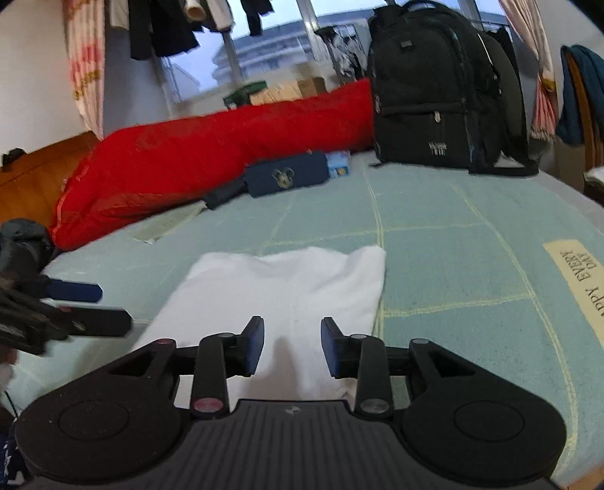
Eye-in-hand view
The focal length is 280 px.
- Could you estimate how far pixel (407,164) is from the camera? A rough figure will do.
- Somewhere near 61 centimeters.
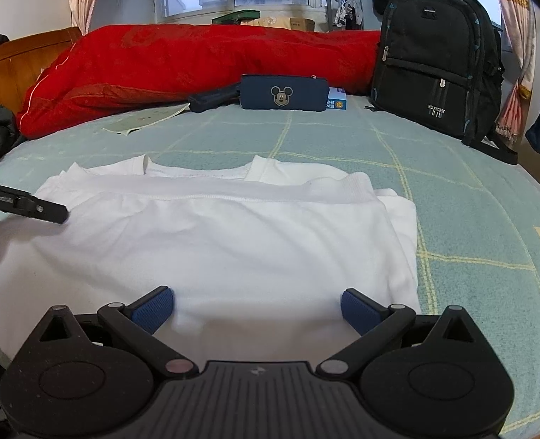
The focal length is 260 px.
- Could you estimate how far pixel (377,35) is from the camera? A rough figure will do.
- Somewhere near 64 centimeters.
